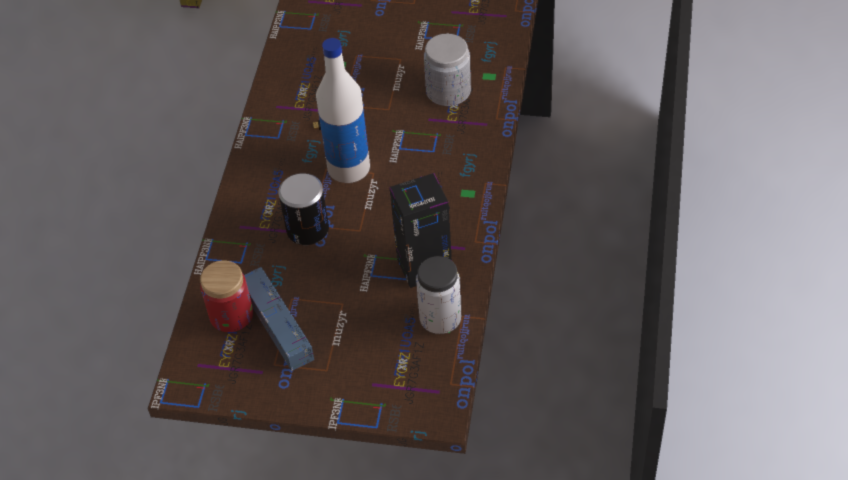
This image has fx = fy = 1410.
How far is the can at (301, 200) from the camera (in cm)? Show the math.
Real span ≈ 12.3 cm
Opposite edges: (297, 174), (309, 244)
Apparent span = √((309 − 297)² + (244 − 174)²) = 71 px
Distance from the camera = focal length × real span ÷ apparent span = 1410 × 12.3 ÷ 71 = 244.3 cm
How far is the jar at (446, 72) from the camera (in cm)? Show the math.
Real span ≈ 12.9 cm
Opposite edges: (445, 34), (448, 105)
Apparent span = √((448 − 445)² + (105 − 34)²) = 71 px
Distance from the camera = focal length × real span ÷ apparent span = 1410 × 12.9 ÷ 71 = 256.2 cm
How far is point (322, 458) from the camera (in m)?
2.90
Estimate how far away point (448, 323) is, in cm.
225.3
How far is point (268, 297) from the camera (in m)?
2.29
